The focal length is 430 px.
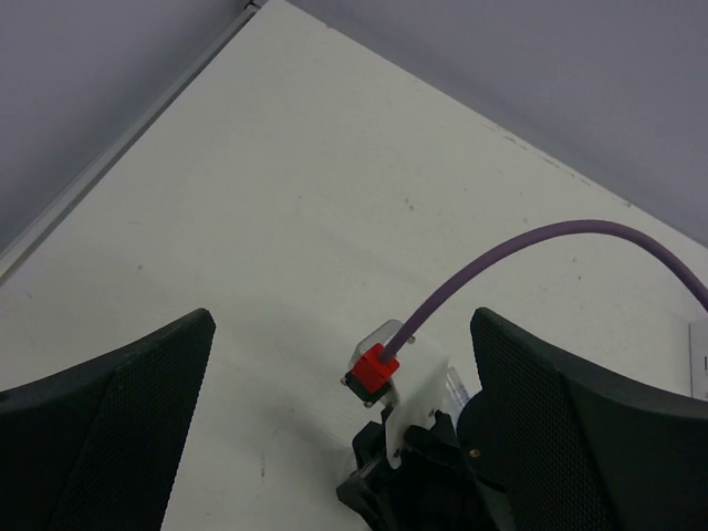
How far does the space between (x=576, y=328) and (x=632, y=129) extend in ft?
1.103

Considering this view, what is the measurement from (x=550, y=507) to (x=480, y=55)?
675 mm

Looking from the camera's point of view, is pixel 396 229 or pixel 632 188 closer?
pixel 396 229

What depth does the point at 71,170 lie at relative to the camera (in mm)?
420

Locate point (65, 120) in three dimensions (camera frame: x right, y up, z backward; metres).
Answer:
(-0.277, 0.140, -0.400)

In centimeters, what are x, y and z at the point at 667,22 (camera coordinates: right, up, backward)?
(38.3, 30.7, -53.4)

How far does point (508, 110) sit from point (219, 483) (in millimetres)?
655

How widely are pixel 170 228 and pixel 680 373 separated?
66.9 centimetres

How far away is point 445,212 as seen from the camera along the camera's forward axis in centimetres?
55.9

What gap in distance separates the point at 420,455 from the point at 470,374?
0.730 feet

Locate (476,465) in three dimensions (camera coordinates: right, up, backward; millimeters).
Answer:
(49, -84, -183)

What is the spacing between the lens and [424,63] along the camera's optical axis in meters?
0.676

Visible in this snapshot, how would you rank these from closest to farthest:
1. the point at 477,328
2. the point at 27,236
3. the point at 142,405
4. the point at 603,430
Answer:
the point at 603,430 < the point at 142,405 < the point at 477,328 < the point at 27,236

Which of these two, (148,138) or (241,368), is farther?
(148,138)

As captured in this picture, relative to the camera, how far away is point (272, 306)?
425mm

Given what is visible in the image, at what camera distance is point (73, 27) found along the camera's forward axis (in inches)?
14.11

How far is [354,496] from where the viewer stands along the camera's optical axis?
1.054ft

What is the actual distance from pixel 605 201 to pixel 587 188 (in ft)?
0.120

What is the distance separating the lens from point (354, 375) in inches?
9.85

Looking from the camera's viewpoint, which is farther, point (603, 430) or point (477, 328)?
point (477, 328)

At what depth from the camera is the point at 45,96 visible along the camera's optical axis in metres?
0.365

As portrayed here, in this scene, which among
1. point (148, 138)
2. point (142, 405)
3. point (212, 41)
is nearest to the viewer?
point (142, 405)

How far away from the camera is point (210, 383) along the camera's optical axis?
0.376 metres
